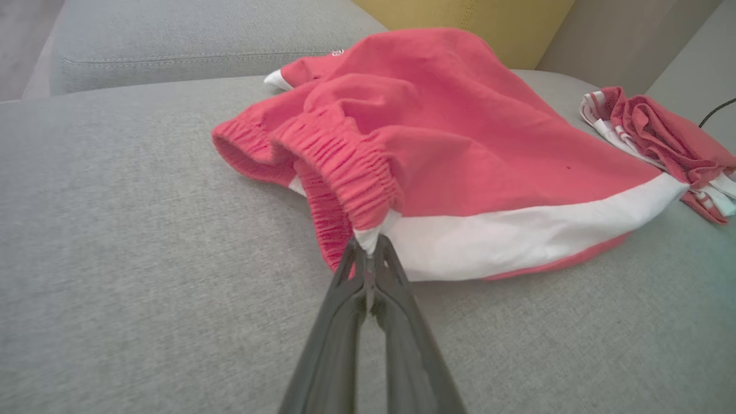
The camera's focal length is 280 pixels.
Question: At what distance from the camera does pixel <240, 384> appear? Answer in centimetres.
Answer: 10.1 cm

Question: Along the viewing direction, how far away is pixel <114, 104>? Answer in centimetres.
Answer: 20.2 cm

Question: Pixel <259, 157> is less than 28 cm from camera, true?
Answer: yes

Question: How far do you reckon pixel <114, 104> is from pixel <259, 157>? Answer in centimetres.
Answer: 15.8 cm

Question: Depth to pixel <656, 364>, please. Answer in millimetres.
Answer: 141 mm

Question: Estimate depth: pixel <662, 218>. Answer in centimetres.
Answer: 22.4 cm

